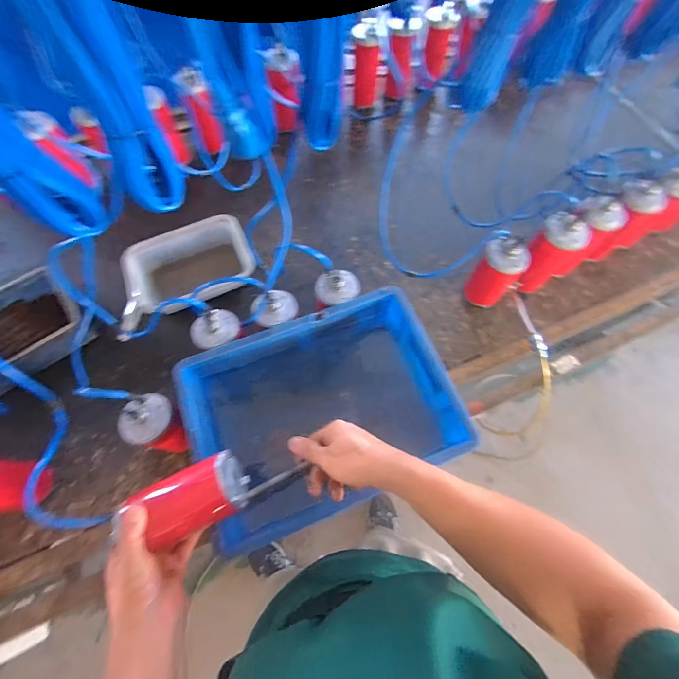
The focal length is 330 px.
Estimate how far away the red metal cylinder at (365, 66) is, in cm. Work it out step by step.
Opposite edges: (365, 21), (367, 112)
Real span: about 24.3 cm
Apparent span = sqrt((367 - 365)^2 + (112 - 21)^2) = 91 px
Depth = focal length * real span / apparent span = 330 * 24.3 / 91 = 88.1 cm
